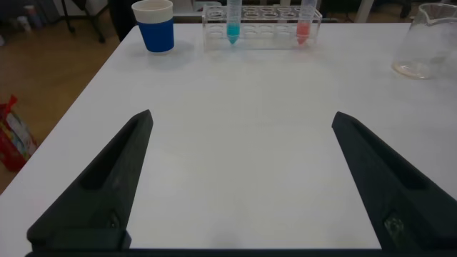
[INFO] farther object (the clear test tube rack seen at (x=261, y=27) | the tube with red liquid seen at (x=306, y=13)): the clear test tube rack
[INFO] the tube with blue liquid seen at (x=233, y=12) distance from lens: 44.8cm
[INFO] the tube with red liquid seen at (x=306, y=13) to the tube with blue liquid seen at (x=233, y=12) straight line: 14.5cm
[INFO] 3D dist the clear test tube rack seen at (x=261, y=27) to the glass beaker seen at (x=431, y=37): 30.7cm
